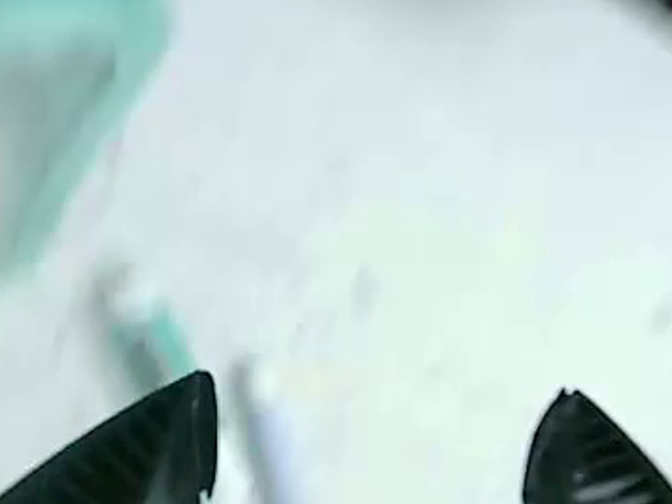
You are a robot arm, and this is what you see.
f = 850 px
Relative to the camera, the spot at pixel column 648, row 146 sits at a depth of 45.0 centimetres.
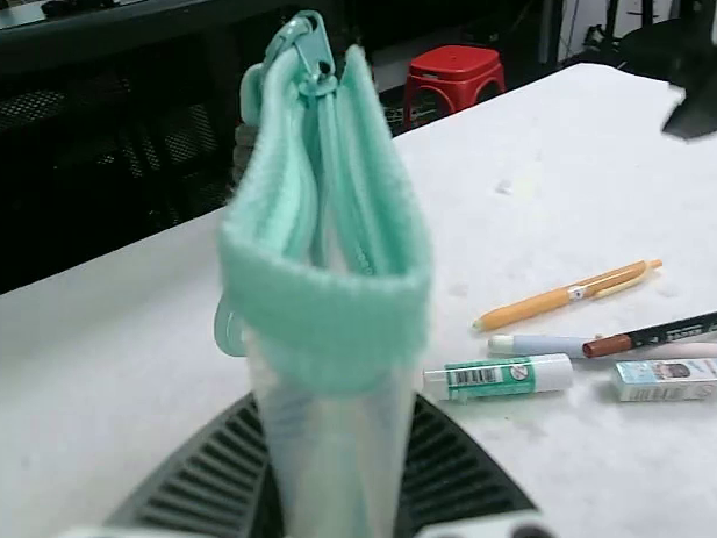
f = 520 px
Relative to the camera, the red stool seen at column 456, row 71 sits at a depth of 179.8 centimetres.
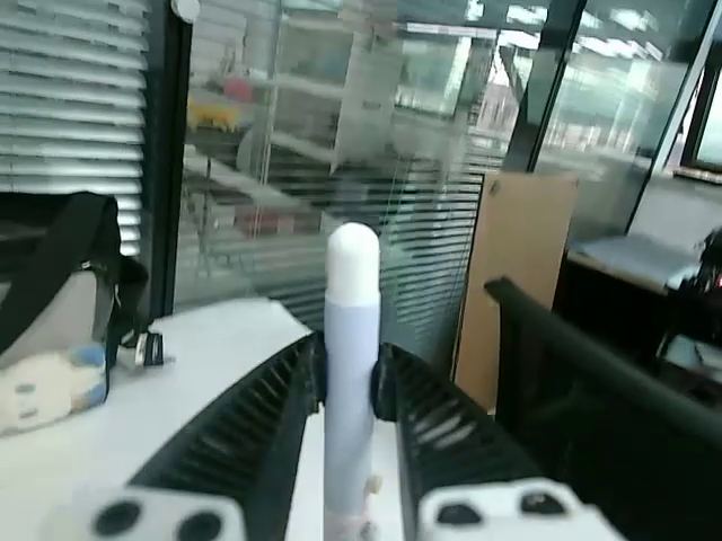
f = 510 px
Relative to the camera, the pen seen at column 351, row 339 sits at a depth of 13.2 centimetres.
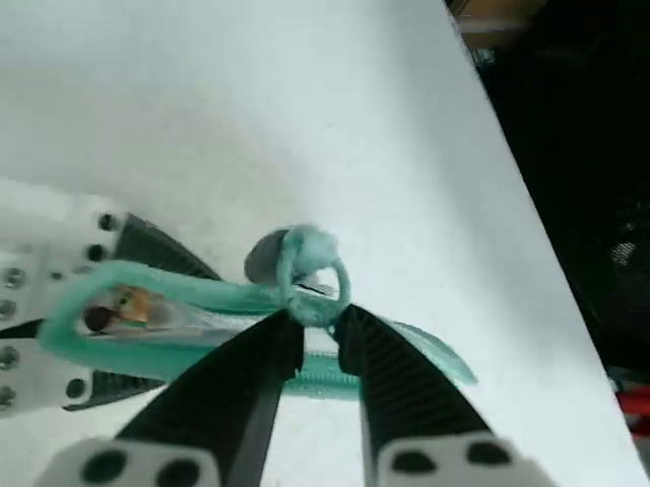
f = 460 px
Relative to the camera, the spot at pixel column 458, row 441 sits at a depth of 8.1 centimetres.
